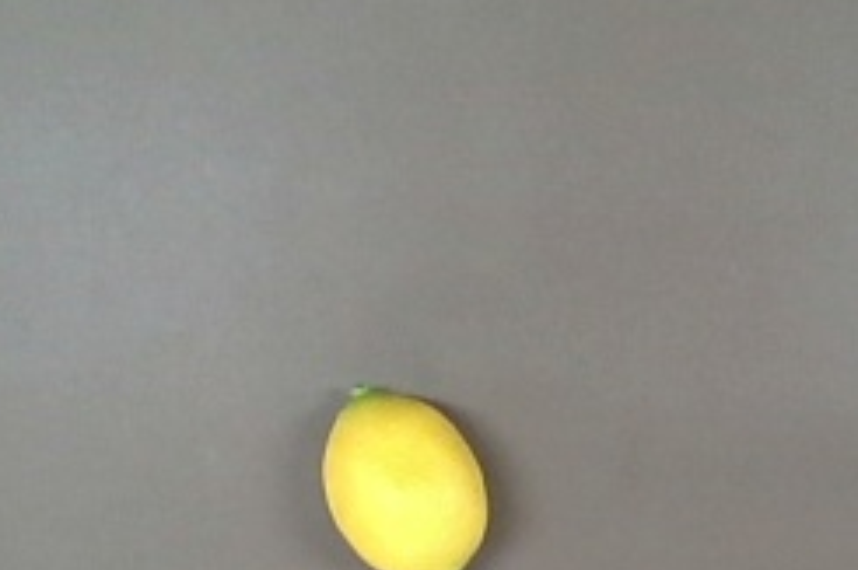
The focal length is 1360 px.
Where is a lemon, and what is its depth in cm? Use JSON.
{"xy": [411, 491], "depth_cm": 57.8}
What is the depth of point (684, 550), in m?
0.633
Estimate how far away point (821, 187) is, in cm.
62.1
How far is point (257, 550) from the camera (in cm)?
62.9
